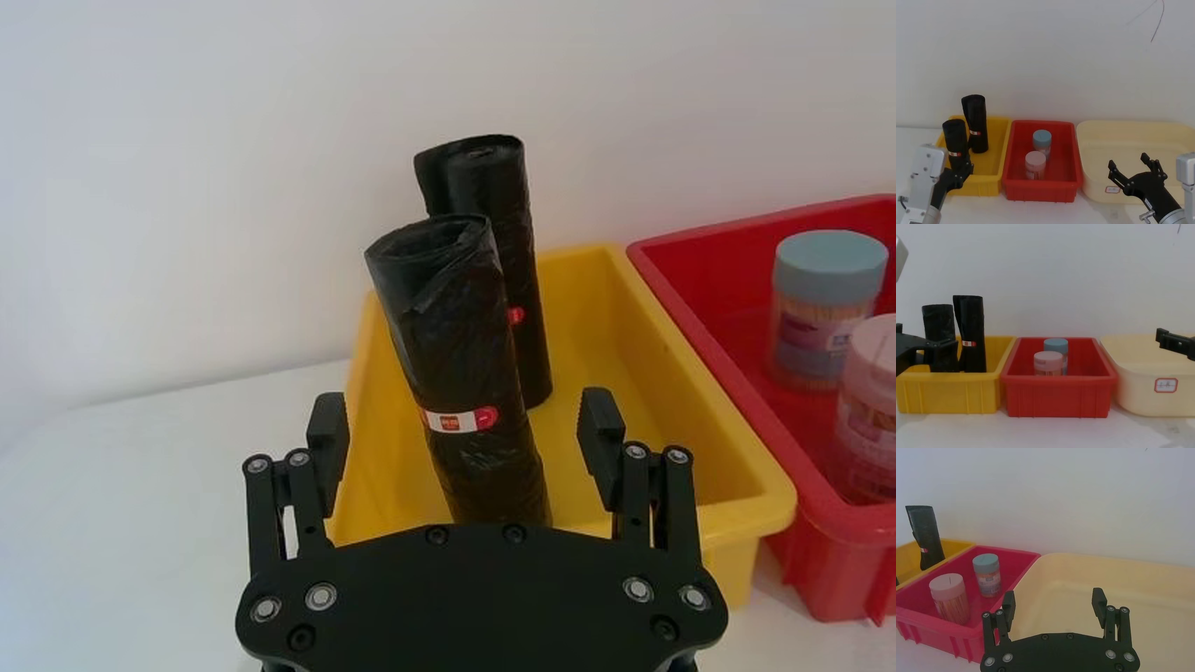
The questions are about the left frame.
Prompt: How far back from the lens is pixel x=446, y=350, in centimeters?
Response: Approximately 19.9 centimeters.

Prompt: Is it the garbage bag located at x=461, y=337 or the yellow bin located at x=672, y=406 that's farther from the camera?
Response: The yellow bin.

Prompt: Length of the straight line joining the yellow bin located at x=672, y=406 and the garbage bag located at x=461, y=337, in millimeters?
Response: Approximately 144 millimeters.

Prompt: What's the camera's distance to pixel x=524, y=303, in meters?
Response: Approximately 0.295 meters.

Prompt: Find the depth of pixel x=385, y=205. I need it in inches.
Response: Approximately 15.3 inches.

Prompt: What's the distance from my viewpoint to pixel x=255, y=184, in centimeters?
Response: Approximately 37.6 centimeters.

